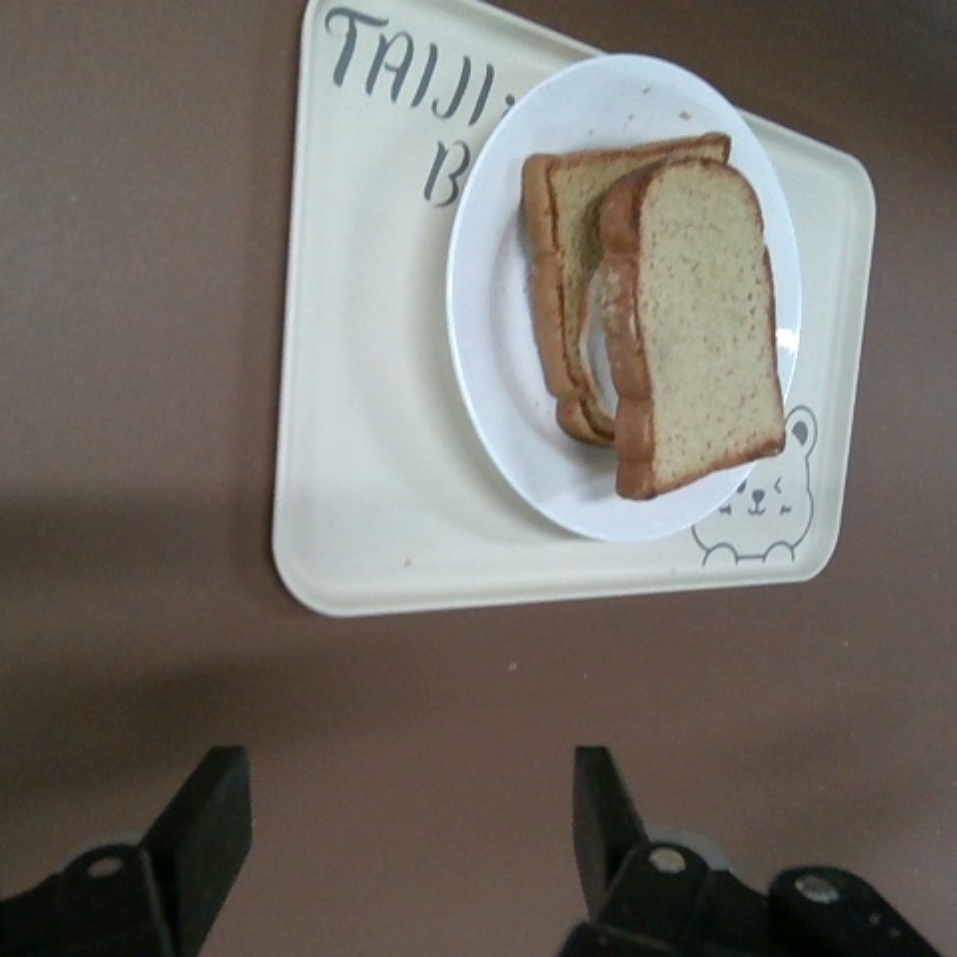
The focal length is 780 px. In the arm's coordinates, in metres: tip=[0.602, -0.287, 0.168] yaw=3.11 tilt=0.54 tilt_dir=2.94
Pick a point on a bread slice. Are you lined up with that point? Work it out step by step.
Bread slice: pixel (688, 298)
Where the gripper would land: (216, 583)
Offset right in the image ~ 0.198 m
Offset up in the image ~ 0.109 m
Image right, in the arm's axes = (cos(yaw), sin(yaw)) = (cos(3.11), sin(3.11)) = (-1.000, 0.032)
Image up, in the arm's axes = (-sin(yaw), cos(yaw)) = (-0.032, -1.000)
Move = offset right * image right + offset up * image up = 0.198 * (-1.000, 0.032) + 0.109 * (-0.032, -1.000) = (-0.201, -0.103) m
Goal = tip + move = (0.602, -0.287) + (-0.201, -0.103) = (0.401, -0.390) m
Length of the move = sqrt((-0.201)**2 + (-0.103)**2) = 0.226 m
Lined up (within 0.02 m)? 0.226 >= 0.02, so no
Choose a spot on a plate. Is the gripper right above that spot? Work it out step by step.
Plate: pixel (609, 100)
Where the gripper would land: (216, 583)
Offset right in the image ~ 0.190 m
Offset up in the image ~ 0.201 m
Image right, in the arm's axes = (cos(yaw), sin(yaw)) = (cos(3.11), sin(3.11)) = (-1.000, 0.032)
Image up, in the arm's axes = (-sin(yaw), cos(yaw)) = (-0.032, -1.000)
Move = offset right * image right + offset up * image up = 0.190 * (-1.000, 0.032) + 0.201 * (-0.032, -1.000) = (-0.196, -0.195) m
Goal = tip + move = (0.602, -0.287) + (-0.196, -0.195) = (0.406, -0.482) m
Length of the move = sqrt((-0.196)**2 + (-0.195)**2) = 0.276 m
Lined up (within 0.02 m)? 0.276 >= 0.02, so no
